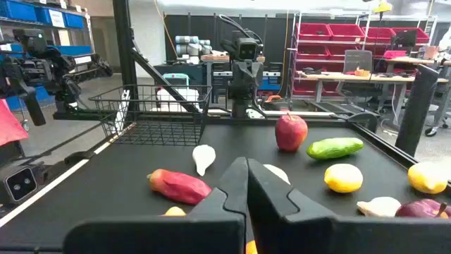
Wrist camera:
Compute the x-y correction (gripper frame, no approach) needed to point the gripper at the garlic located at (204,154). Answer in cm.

5.8 to the left; 16.5 down

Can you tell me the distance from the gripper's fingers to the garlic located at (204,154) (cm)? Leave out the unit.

37.8

